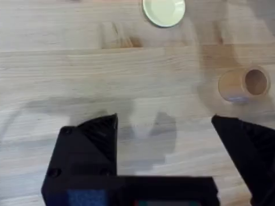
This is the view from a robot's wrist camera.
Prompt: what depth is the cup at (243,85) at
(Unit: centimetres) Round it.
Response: 36 centimetres from the camera.

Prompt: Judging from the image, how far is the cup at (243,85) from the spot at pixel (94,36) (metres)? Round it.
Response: ~0.26 metres

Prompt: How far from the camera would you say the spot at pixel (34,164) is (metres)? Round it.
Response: The depth is 0.32 metres.

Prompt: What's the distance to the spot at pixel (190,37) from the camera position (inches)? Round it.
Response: Approximately 16 inches.

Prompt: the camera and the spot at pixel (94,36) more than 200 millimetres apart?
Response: Yes

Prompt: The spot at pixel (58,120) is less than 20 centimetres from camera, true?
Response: No

